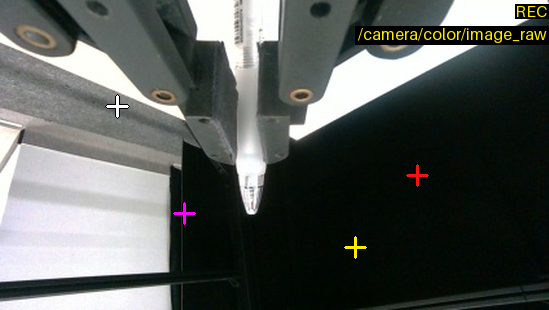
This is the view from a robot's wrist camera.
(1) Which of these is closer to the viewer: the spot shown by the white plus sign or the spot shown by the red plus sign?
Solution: The spot shown by the red plus sign.
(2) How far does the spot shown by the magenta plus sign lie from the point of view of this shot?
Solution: Around 118cm.
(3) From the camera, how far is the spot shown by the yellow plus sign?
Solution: Around 90cm.
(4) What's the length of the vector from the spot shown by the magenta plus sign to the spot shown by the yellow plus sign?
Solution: Around 70cm.
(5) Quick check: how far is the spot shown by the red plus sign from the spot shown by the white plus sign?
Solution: Around 130cm.
